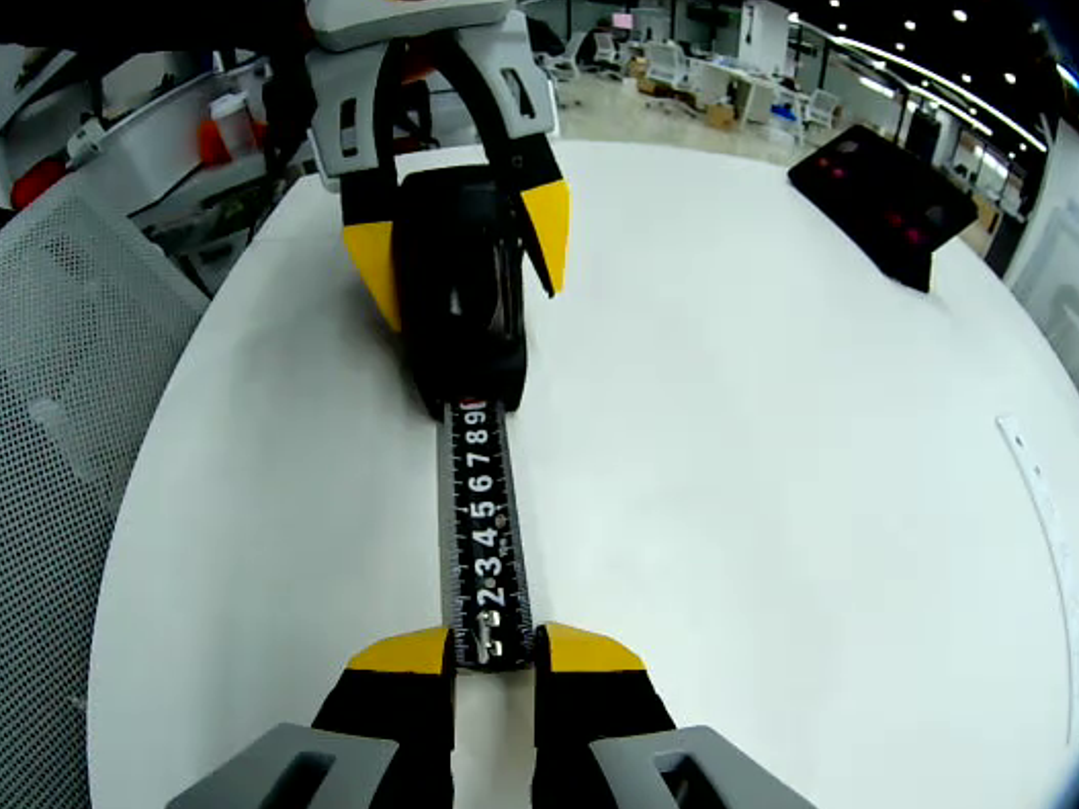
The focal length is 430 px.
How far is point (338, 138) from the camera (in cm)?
14.3
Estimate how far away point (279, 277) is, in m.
0.27
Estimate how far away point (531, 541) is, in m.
0.14
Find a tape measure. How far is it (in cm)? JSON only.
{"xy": [488, 613], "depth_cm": 11.6}
